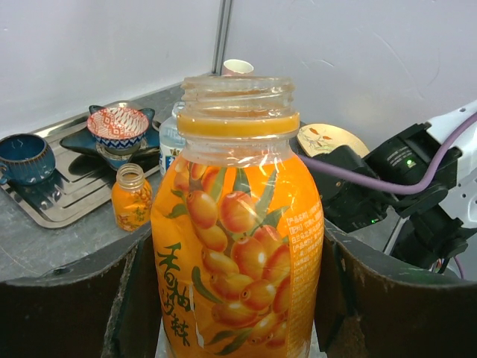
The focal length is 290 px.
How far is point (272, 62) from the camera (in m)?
0.888
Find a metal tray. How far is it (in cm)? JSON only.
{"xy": [78, 186], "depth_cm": 54.1}
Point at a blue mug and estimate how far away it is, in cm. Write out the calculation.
Pixel: (32, 149)
Endpoints: (27, 134), (27, 184)
Span in the image = 184 - 134 = 50 px
Physical span ~ 9.2 cm
Depth = focal length * physical span / span in the image = 290 * 9.2 / 50 = 53.4 cm
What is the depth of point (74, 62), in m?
0.637
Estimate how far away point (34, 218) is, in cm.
46.7
